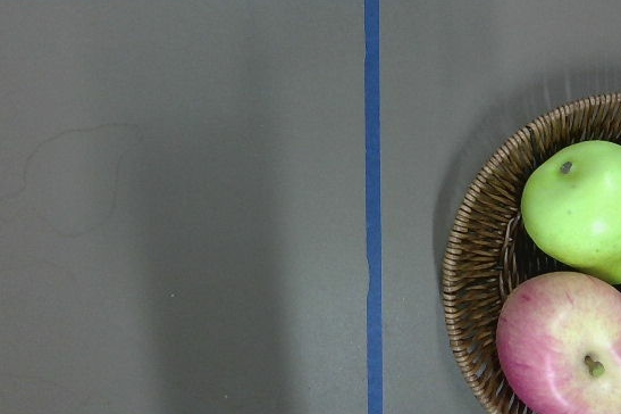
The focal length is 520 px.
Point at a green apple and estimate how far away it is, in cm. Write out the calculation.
Pixel: (594, 197)
Edges: (564, 262), (618, 144)
Apparent size = sqrt((618 - 564)**2 + (262 - 144)**2) = 130 px
Real size ~ 7.5 cm
Distance from the camera = focal length * real size / apparent size = 520 * 7.5 / 130 = 30.0 cm
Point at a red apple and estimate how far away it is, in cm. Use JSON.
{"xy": [573, 348], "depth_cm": 27.5}
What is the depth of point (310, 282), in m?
0.353
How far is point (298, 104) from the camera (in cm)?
35.1
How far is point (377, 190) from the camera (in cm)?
35.3
